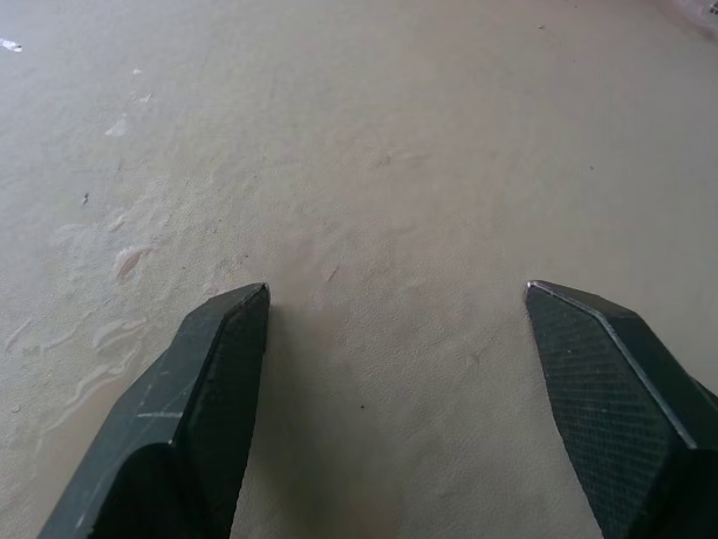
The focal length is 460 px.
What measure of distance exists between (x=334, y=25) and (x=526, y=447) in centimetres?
15.0

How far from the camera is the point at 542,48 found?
17.1 cm

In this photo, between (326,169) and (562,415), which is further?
(326,169)

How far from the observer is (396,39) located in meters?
0.165

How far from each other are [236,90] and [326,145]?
37 mm

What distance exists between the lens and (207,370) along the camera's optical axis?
0.066 metres

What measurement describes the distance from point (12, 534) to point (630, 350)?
0.102 m

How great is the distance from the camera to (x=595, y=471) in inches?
2.93

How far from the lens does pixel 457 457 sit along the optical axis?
0.089 meters

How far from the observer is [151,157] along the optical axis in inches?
5.01

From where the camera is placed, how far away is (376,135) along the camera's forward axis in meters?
0.139

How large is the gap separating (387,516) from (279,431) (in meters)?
0.025

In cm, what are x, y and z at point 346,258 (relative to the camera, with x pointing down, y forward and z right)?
(-0.3, 11.4, -0.3)

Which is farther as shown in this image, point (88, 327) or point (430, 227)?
point (430, 227)

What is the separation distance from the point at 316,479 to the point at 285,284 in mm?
44

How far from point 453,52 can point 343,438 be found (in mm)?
137

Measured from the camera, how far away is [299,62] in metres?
0.154

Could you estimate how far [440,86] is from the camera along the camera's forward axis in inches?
6.03

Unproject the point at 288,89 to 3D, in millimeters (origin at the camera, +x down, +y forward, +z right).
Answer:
(-57, 147, -22)

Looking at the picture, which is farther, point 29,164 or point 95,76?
point 95,76

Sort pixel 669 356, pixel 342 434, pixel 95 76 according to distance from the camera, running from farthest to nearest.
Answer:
pixel 95 76, pixel 342 434, pixel 669 356

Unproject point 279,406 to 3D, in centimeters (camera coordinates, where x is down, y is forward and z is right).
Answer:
(2.7, 9.3, -1.6)

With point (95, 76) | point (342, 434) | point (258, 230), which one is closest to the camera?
point (342, 434)
